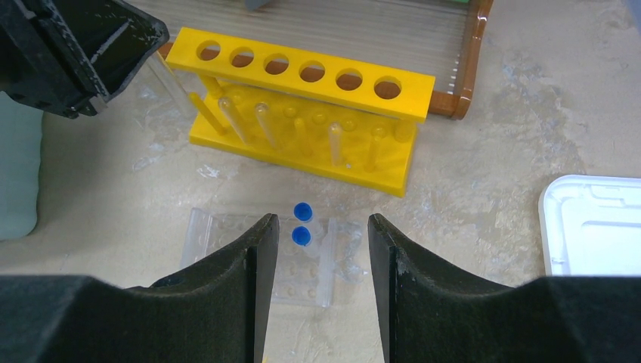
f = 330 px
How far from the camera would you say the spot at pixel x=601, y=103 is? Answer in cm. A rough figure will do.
34 cm.
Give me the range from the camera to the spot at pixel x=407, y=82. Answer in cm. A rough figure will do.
26 cm.
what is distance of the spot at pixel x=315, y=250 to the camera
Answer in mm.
303 mm.
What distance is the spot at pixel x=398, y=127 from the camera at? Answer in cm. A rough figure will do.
31 cm.
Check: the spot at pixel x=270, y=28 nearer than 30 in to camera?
Yes.
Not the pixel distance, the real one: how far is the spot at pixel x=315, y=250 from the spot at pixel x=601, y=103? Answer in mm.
337 mm.
